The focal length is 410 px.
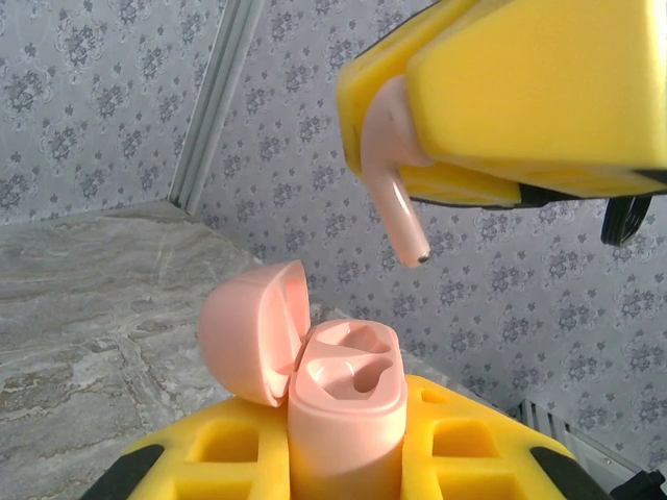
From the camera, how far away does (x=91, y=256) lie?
0.51 m

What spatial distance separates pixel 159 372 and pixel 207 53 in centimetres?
53.3

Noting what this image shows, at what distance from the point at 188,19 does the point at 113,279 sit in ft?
1.33

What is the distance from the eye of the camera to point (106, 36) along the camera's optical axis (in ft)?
1.67

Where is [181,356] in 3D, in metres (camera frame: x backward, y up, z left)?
(-0.440, -0.115, 0.162)

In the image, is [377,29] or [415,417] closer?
[415,417]

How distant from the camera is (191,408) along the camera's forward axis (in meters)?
0.39

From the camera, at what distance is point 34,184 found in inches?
20.42

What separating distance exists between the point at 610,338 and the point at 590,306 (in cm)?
5.6

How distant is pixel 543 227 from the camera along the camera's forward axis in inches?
23.74

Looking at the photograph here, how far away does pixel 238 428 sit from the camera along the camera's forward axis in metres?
0.06

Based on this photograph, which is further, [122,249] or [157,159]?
[157,159]

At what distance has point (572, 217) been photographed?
0.59m

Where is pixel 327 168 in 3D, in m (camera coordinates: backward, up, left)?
(-0.696, 0.139, 0.006)

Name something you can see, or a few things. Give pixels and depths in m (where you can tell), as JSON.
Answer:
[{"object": "pink stemmed wireless earbud", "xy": [392, 192]}, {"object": "glossy pink plastic charging case", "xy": [347, 408], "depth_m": 0.055}]

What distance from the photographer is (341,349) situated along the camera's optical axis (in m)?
0.07

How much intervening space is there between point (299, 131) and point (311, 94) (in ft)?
0.21

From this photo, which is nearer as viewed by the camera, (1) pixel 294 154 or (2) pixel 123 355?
(2) pixel 123 355
